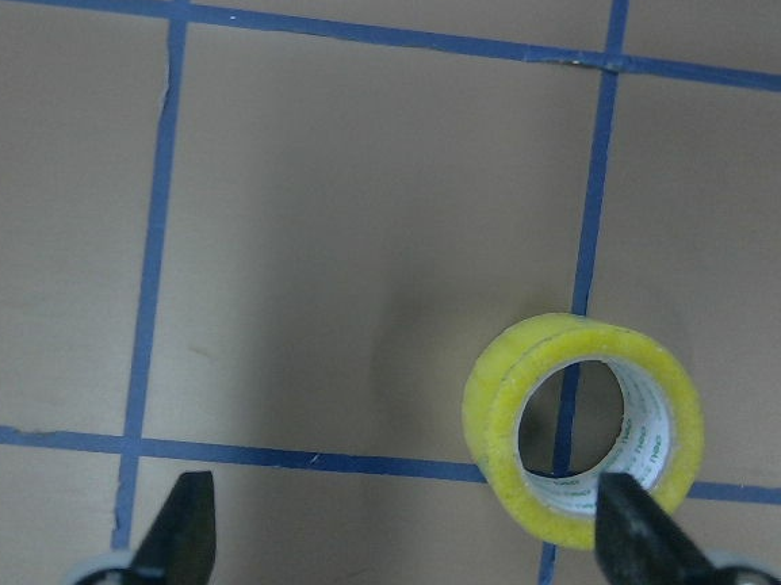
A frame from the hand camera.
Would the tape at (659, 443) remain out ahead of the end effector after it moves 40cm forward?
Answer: no
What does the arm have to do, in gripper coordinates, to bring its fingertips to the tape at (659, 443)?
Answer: Shift 14.6cm to the right, 5.5cm down and 16.1cm forward.
